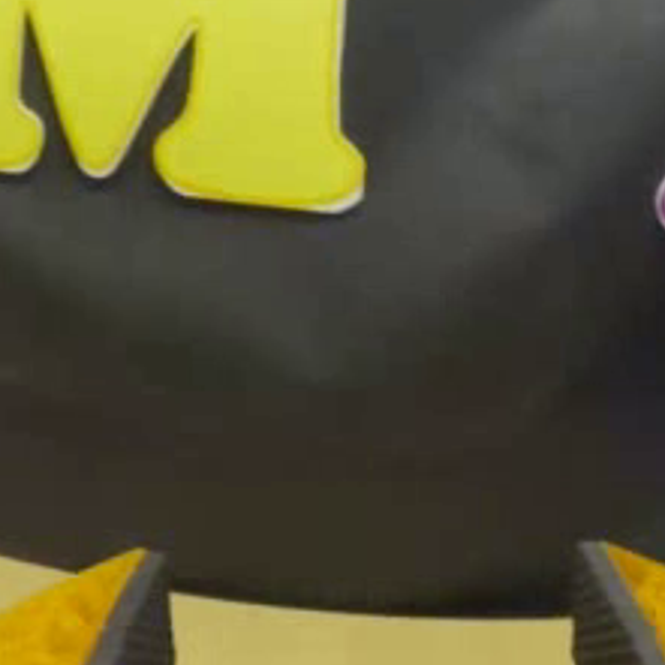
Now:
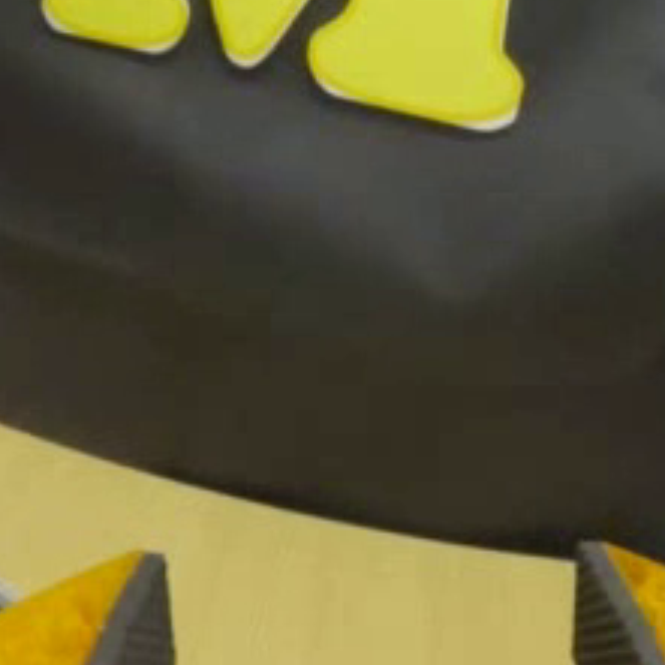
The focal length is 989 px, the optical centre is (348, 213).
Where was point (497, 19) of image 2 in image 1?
[330, 102]
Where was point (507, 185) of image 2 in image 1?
[364, 261]
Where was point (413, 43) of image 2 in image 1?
[252, 136]
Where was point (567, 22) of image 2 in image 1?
[401, 94]
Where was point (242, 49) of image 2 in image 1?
[94, 161]
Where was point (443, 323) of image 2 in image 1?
[332, 401]
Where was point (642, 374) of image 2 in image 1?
[541, 430]
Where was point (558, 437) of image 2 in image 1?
[468, 501]
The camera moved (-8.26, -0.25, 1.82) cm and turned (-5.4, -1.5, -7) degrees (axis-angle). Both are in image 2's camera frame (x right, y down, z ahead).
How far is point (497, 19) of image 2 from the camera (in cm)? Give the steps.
In image 1: (330, 102)
Lens distortion: too large to triangulate
Depth by eye ~ 71.5 cm
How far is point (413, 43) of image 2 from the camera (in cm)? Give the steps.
In image 1: (252, 136)
Lens distortion: too large to triangulate
Depth by eye ~ 72.6 cm
